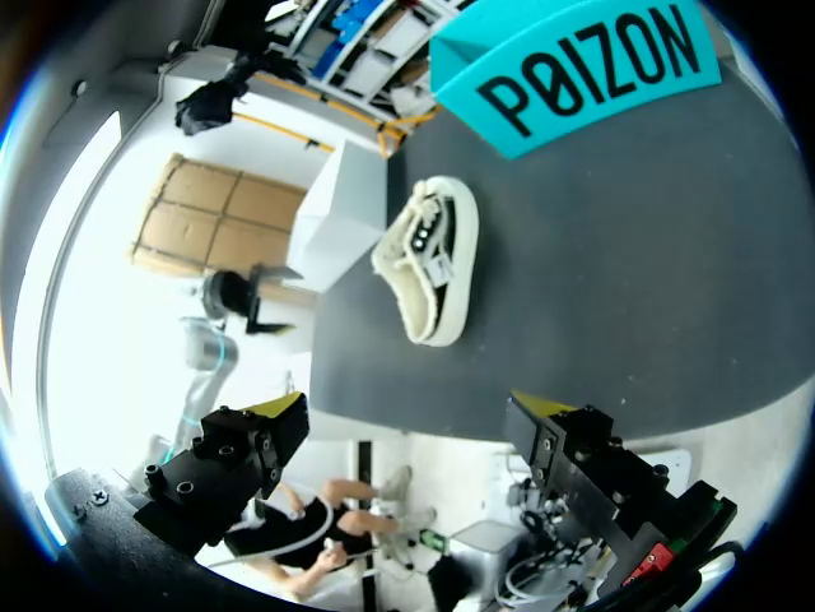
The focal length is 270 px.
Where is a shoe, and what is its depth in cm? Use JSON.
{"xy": [432, 260], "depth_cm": 33.0}
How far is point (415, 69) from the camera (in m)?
1.737
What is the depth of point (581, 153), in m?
0.242
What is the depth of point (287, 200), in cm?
159.3
